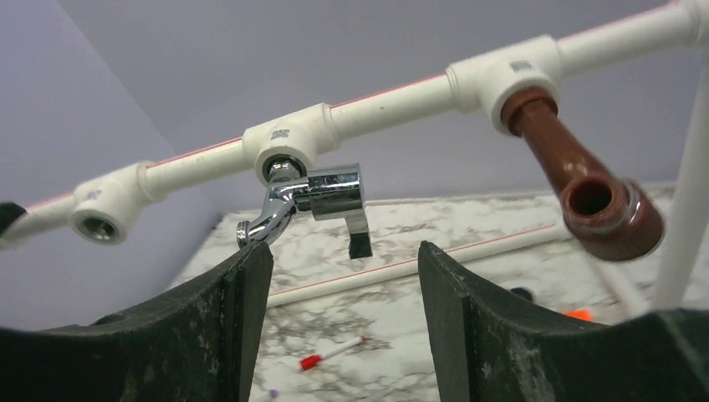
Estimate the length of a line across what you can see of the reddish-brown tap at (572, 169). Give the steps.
True size ~ 9.8 cm
Endpoints: (512, 95), (642, 255)
Apparent size = sqrt((642 - 512)**2 + (255 - 95)**2) = 206 px
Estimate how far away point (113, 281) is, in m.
0.766
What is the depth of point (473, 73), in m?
0.218
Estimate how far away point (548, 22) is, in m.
0.499
